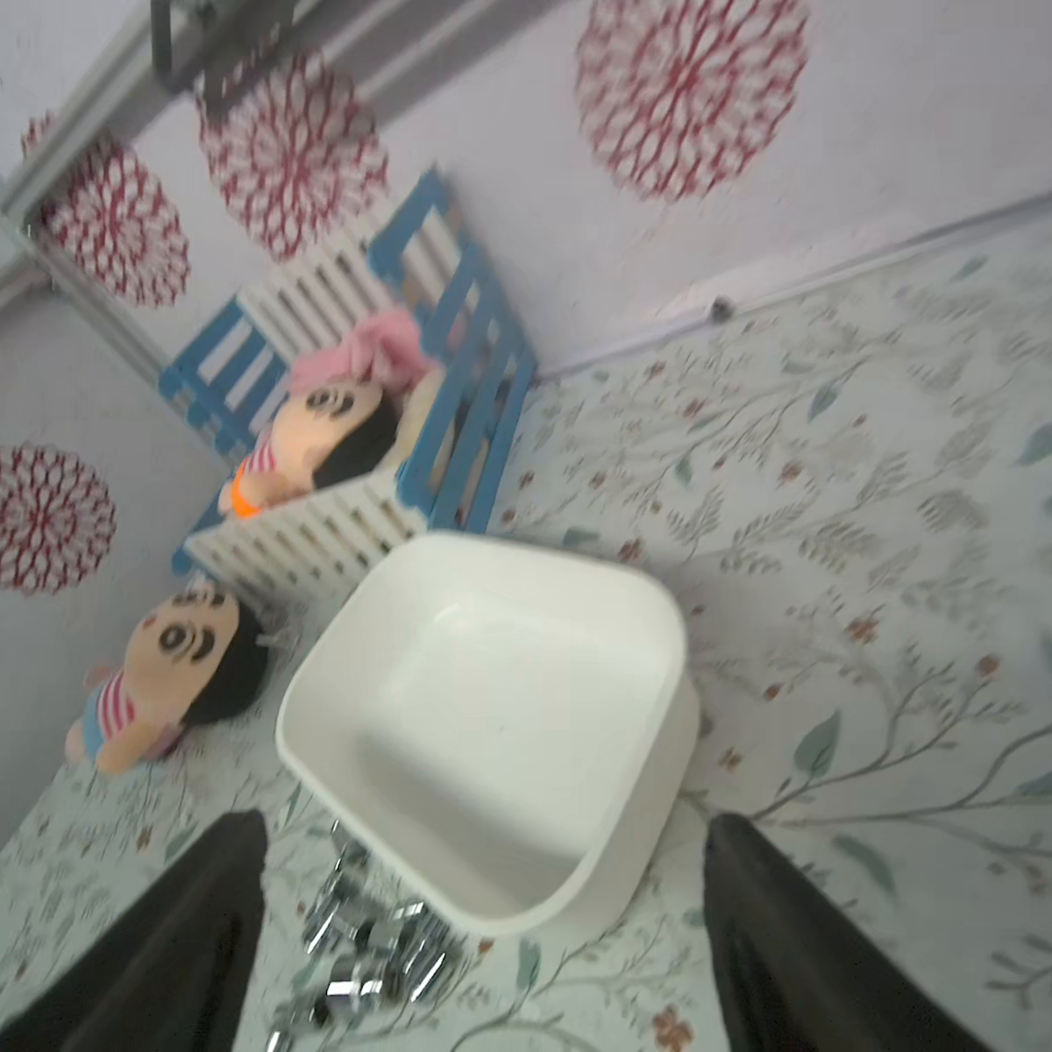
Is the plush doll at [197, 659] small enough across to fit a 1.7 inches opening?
No.

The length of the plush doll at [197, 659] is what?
About 7.2 inches.

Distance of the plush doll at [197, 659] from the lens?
About 18.6 inches.

